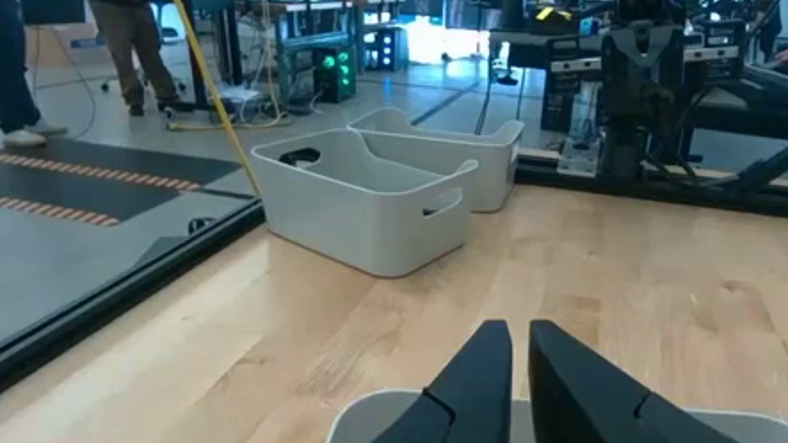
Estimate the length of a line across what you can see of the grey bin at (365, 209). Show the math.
Physical size ≈ 20.5 cm
Edge pixels: (256, 175), (467, 229)
Size in the image = √((467 - 256)² + (229 - 175)²) = 218 px
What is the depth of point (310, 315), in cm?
44.0
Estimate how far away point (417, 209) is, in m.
0.490
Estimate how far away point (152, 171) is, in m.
3.334
